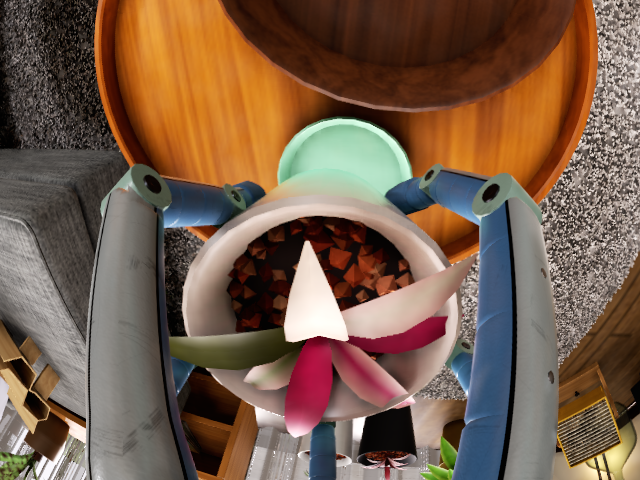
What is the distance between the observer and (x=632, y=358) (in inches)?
32.19

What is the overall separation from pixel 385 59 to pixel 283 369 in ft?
0.751

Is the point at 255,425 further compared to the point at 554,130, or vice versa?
the point at 255,425

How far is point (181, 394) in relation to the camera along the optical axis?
82.5 centimetres

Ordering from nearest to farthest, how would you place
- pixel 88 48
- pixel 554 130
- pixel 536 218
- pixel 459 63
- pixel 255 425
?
pixel 536 218, pixel 459 63, pixel 554 130, pixel 88 48, pixel 255 425

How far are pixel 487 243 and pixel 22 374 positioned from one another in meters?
0.793

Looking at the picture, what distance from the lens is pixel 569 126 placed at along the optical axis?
0.219 metres

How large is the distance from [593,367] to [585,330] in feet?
0.912

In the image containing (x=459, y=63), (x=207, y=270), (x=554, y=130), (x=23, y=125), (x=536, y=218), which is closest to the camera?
(x=536, y=218)

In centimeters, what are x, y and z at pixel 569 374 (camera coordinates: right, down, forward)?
(93.1, 50.2, 88.7)

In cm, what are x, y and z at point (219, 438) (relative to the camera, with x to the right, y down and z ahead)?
(-33.9, 67.0, 92.0)

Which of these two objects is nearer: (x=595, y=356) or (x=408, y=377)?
(x=408, y=377)

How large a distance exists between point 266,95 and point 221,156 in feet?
0.250

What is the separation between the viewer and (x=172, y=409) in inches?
1.58

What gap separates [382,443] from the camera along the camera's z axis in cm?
86.2

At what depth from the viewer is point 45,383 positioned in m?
0.475

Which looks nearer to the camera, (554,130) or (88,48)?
(554,130)

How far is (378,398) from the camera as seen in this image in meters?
0.138

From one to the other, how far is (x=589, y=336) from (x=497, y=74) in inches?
41.38

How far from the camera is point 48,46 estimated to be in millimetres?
498

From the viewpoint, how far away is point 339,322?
0.082 metres

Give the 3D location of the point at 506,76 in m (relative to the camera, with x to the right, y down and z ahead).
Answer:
(0.131, -0.115, 0.182)

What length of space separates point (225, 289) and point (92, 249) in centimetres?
41.5
